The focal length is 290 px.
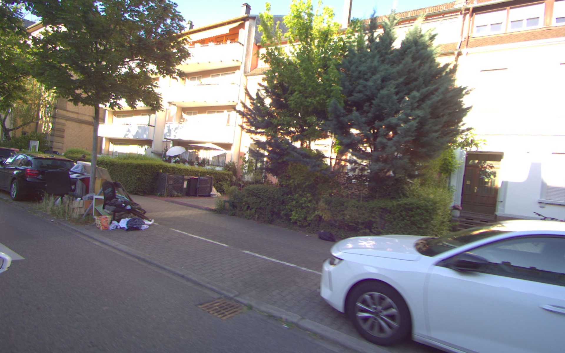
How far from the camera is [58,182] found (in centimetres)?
754

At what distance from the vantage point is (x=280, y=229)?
366 inches

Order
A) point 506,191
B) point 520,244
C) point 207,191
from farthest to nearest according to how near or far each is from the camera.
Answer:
1. point 207,191
2. point 506,191
3. point 520,244

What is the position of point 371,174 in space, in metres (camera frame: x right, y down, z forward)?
(2.34, -0.25, 7.71)

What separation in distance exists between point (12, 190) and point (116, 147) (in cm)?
2224

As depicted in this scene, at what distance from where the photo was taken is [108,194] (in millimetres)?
7079

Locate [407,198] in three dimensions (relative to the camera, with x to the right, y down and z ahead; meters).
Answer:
(3.35, 0.37, 7.84)

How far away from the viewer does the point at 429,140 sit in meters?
6.95

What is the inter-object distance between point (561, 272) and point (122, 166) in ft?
51.3

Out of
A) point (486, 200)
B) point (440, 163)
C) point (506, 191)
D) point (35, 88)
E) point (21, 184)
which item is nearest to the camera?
point (21, 184)

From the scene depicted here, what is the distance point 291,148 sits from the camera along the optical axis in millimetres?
8129

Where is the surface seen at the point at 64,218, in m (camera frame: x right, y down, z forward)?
(-5.36, 0.79, 7.11)

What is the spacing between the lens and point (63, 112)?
30.4 metres

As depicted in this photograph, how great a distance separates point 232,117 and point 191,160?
578 cm

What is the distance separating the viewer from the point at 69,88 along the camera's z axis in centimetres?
705

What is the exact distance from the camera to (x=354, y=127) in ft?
23.9

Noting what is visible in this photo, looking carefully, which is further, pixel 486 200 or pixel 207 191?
pixel 207 191

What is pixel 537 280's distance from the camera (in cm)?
355

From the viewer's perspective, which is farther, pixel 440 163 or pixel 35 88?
pixel 35 88

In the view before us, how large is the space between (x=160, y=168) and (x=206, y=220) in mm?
6630

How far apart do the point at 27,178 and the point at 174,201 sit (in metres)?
5.15

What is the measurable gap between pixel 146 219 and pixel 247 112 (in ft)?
15.8

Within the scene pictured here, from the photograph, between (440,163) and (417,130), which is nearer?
(417,130)
